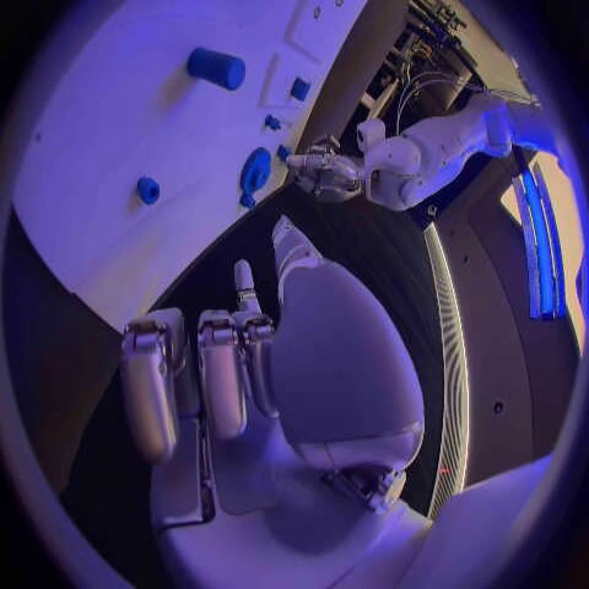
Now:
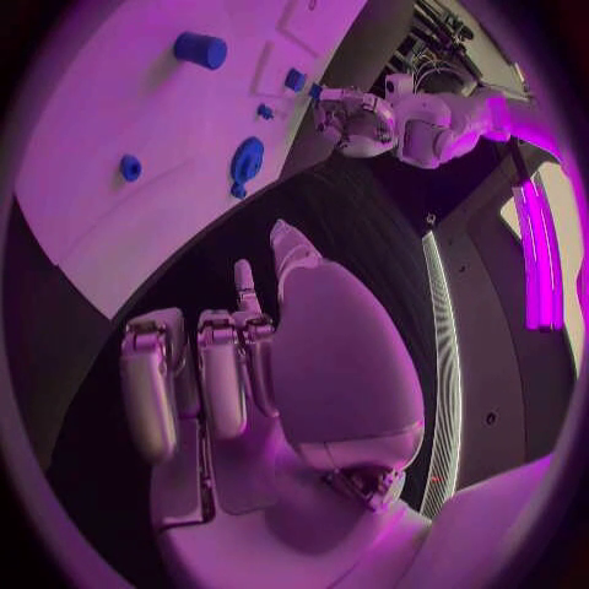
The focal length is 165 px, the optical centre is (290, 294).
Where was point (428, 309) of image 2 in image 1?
[433, 302]
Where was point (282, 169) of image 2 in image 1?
[287, 176]
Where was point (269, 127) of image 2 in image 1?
[276, 136]
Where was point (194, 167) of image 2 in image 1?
[207, 182]
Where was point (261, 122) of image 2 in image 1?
[269, 132]
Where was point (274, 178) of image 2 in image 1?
[279, 184]
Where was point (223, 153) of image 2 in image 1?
[234, 167]
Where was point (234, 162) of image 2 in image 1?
[244, 173]
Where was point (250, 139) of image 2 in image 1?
[258, 150]
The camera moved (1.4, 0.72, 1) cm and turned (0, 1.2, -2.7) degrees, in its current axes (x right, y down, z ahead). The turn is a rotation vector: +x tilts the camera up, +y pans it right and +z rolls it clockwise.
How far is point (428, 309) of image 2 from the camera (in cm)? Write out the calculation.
Match in image 1: (433, 302)
Lens distortion: too large to triangulate
Depth: about 133.8 cm
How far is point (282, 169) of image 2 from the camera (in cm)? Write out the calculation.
Match in image 1: (287, 176)
Lens distortion: too large to triangulate
Depth: about 35.2 cm
